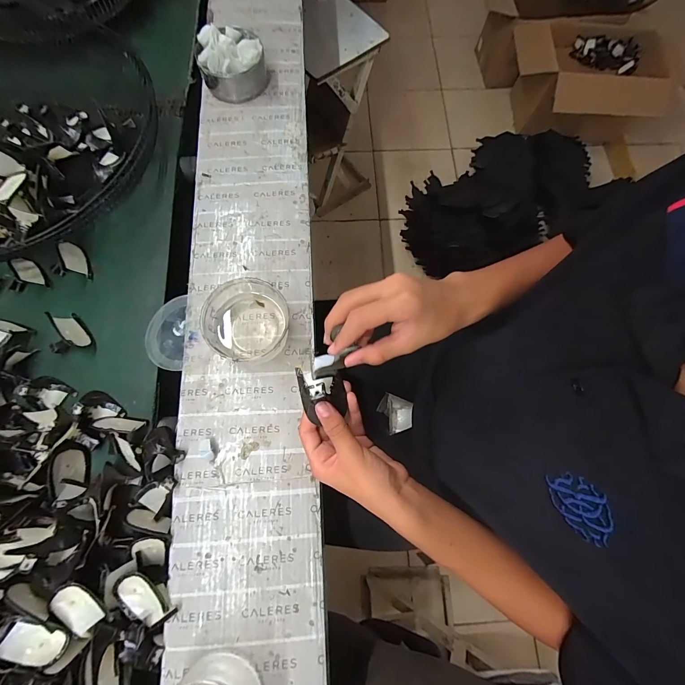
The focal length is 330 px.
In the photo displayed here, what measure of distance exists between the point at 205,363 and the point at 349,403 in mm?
256

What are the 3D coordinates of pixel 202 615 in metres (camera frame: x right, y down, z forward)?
(-0.174, 0.339, 0.408)

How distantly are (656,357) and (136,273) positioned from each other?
25.76 inches

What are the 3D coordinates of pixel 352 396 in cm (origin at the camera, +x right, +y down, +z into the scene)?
(1.1, 5.8, 35.4)

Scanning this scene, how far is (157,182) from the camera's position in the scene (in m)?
0.609

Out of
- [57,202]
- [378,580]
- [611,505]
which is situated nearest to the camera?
[611,505]

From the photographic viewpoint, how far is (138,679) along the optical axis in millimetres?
430

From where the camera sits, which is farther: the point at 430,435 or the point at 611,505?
the point at 430,435

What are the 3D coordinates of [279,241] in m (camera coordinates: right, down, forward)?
(-0.105, -0.169, 0.549)

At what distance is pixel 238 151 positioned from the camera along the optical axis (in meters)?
0.597

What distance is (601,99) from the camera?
4.655 feet

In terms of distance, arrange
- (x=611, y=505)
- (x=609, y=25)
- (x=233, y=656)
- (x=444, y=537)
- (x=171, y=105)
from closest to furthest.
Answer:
(x=611, y=505)
(x=444, y=537)
(x=233, y=656)
(x=171, y=105)
(x=609, y=25)

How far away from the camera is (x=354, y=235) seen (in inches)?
60.48

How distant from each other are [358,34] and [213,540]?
1.397 meters

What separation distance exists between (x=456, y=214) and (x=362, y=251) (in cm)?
42.5

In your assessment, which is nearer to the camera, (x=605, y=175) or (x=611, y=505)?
(x=611, y=505)

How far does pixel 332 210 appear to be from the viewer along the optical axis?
5.280 ft

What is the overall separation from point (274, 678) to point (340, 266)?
51.70 inches

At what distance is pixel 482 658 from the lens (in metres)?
0.732

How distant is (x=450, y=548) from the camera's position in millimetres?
319

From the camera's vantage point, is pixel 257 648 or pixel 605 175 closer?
pixel 257 648

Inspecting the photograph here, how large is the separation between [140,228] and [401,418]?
1.944 ft

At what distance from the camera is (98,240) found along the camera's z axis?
1.844 feet
